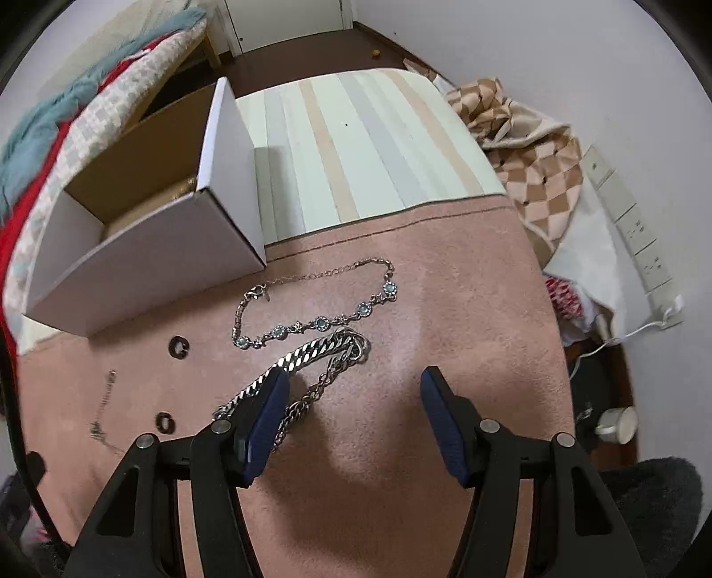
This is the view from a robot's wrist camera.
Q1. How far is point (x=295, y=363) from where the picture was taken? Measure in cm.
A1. 12.9 centimetres

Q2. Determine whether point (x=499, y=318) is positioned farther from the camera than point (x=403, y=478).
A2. yes

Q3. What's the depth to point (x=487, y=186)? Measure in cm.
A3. 15.7 centimetres

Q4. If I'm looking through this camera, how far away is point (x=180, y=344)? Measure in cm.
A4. 13.5 centimetres

